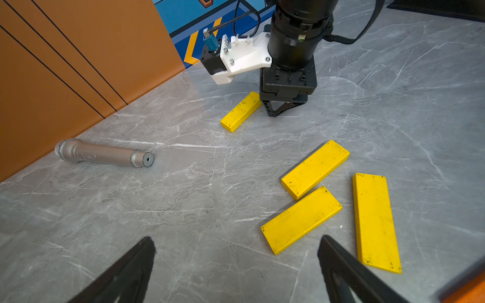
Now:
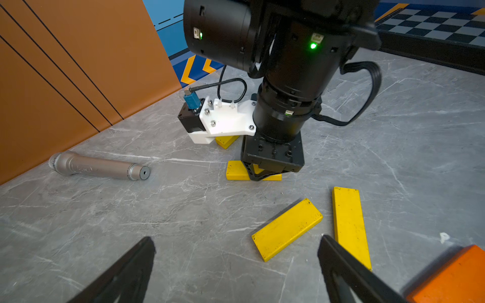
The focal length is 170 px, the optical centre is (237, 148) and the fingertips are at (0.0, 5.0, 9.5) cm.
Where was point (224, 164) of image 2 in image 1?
[230, 149]
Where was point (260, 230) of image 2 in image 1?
[269, 221]
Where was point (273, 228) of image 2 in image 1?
[284, 219]
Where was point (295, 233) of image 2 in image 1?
[310, 225]
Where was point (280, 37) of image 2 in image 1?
out of view
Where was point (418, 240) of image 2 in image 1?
[460, 236]
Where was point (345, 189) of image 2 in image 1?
[369, 176]
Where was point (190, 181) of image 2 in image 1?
[195, 167]
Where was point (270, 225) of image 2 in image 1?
[281, 215]
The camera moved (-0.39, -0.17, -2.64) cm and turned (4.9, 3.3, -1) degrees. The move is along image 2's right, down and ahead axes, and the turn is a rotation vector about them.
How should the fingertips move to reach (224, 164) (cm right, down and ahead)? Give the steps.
Match in image 1: (230, 149)
Lens distortion: small
With the camera's turn undone = (230, 149) rotated by (-4.9, -3.3, 1) degrees = (220, 163)
Shift in x = 220 - 224 = -4 px, too small to triangulate
Depth: about 31.6 cm
Right of the camera = (x - centre x) * depth / focal length = (224 - 237) * 31.6 / 170 = -2.4 cm
Down from the camera = (y - centre y) * depth / focal length = (164 - 148) * 31.6 / 170 = 3.0 cm
Offset = (right, down, depth) - fingertips = (-2.4, 3.0, 31.6) - (0.0, 5.0, 9.5) = (-2.4, -2.0, 22.1) cm
Between the fingers? no
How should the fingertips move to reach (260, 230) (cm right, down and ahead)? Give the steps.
Match in image 1: (269, 221)
Lens distortion: small
With the camera's turn undone = (269, 221) rotated by (-4.9, -3.3, 1) degrees = (259, 239)
Shift in y = 239 - 230 = 9 px, too small to triangulate
Depth: about 22.1 cm
Right of the camera: about 2.9 cm
Down from the camera: about 10.1 cm
Offset = (right, down, depth) - fingertips = (2.9, 10.1, 22.1) - (0.0, 5.0, 9.5) = (2.9, 5.1, 12.6) cm
Between the fingers? no
